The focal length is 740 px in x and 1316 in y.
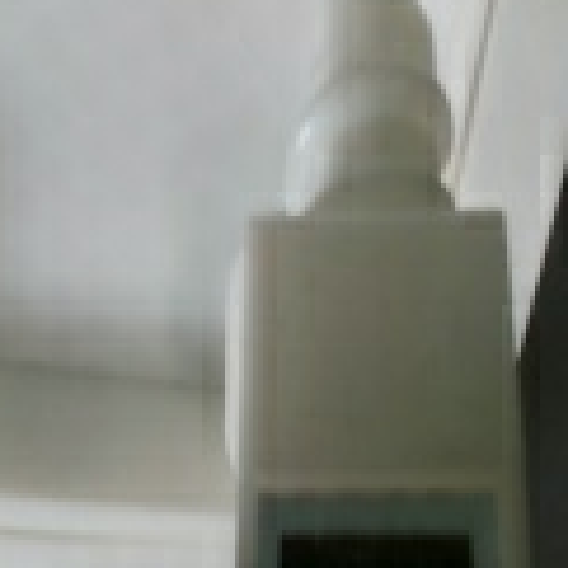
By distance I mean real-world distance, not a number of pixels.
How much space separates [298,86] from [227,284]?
3.6 cm

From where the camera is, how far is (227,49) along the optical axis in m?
0.163

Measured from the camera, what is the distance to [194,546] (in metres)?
0.183

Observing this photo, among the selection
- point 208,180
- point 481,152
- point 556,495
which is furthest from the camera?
point 556,495

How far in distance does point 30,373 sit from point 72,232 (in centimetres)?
2.7

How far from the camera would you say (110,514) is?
7.02 inches

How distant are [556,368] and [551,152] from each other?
0.226ft

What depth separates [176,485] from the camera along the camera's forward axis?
180 millimetres

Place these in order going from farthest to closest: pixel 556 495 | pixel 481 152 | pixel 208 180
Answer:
pixel 556 495, pixel 208 180, pixel 481 152

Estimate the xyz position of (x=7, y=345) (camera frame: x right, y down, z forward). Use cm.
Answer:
(-6.9, 0.9, 19.0)

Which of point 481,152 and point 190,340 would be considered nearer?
point 481,152

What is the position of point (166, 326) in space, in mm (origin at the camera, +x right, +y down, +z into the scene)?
(-30, 6, 189)

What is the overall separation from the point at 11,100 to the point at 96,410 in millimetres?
47

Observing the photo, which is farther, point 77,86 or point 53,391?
point 53,391

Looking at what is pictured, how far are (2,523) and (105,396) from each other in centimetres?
2.9

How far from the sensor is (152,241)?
180mm

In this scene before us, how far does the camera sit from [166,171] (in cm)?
17.4

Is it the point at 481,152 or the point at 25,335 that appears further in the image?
the point at 25,335

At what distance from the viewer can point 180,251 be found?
0.182 metres

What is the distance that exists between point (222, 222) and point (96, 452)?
44 mm

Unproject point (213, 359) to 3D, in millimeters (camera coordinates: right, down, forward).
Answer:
(-18, 11, 194)

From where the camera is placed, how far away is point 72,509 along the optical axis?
17.7 centimetres

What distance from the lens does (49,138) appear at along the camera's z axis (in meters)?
0.169
